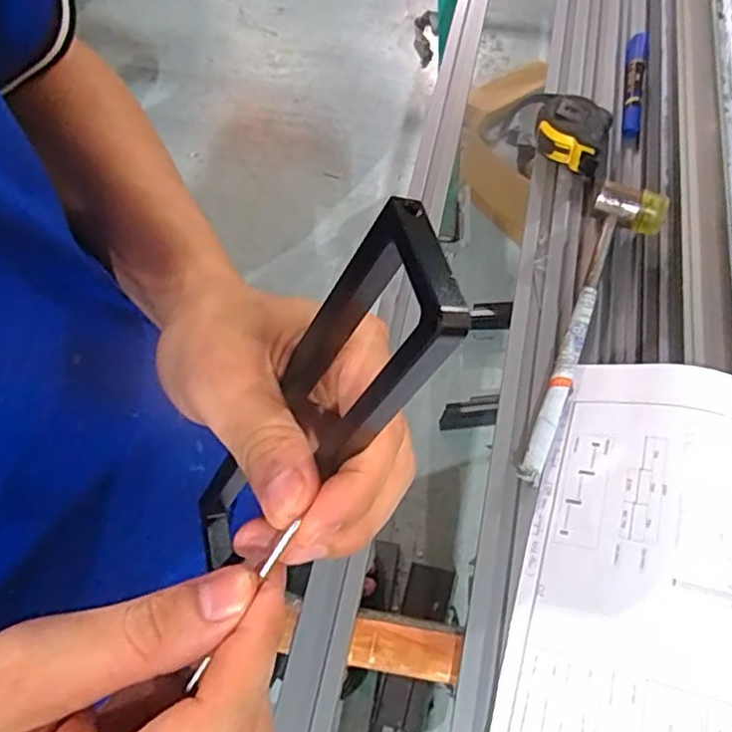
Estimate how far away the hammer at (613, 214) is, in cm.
50.2
